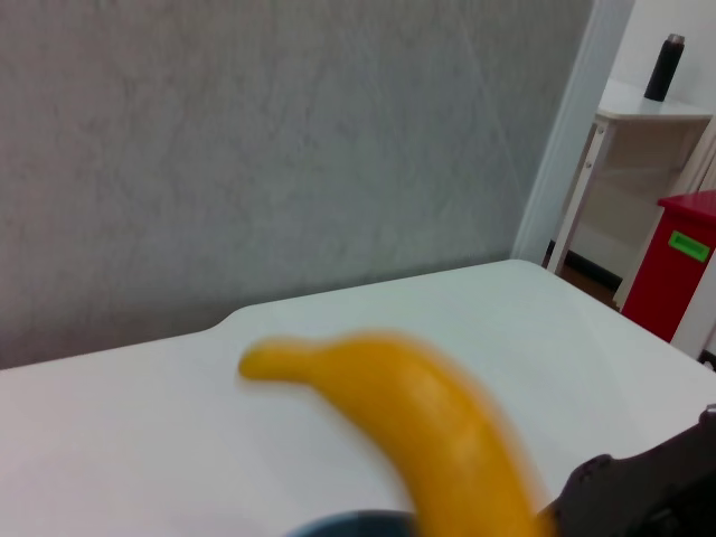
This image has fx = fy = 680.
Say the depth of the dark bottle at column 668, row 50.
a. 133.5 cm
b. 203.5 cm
b. 203.5 cm

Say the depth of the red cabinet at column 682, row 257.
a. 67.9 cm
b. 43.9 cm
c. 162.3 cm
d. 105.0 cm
c. 162.3 cm

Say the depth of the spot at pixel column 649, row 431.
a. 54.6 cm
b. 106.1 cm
a. 54.6 cm

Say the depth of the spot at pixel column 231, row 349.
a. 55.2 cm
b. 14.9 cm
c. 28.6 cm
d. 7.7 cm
a. 55.2 cm

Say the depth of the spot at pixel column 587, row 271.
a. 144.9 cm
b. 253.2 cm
b. 253.2 cm

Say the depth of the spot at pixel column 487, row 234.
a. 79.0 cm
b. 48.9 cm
a. 79.0 cm

